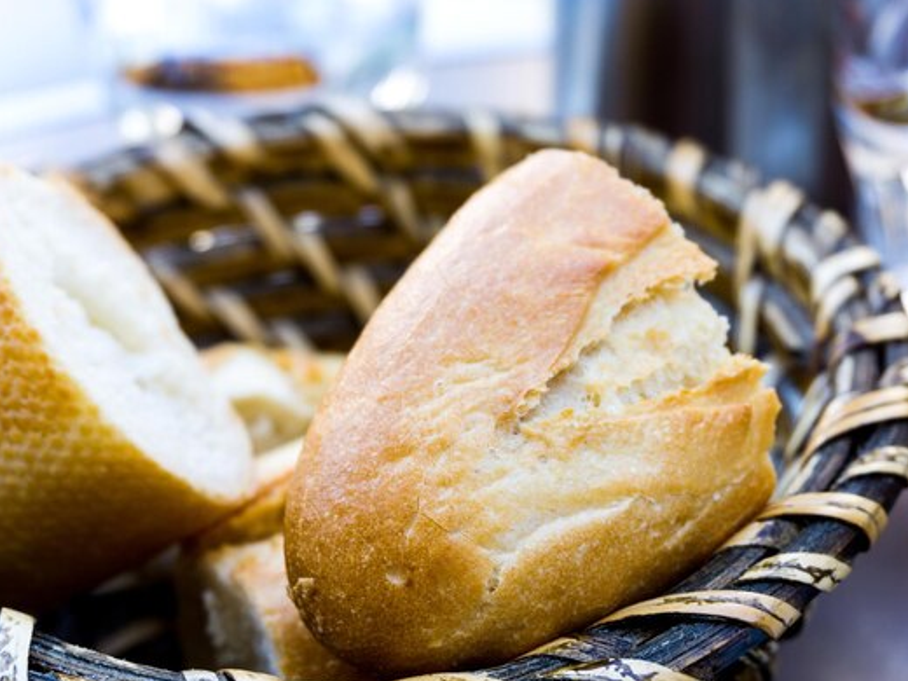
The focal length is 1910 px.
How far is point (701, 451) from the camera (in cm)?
35.1
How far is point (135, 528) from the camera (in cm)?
40.9
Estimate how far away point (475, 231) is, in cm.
37.4
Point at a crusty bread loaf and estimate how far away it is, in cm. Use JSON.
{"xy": [526, 428], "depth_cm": 34.8}
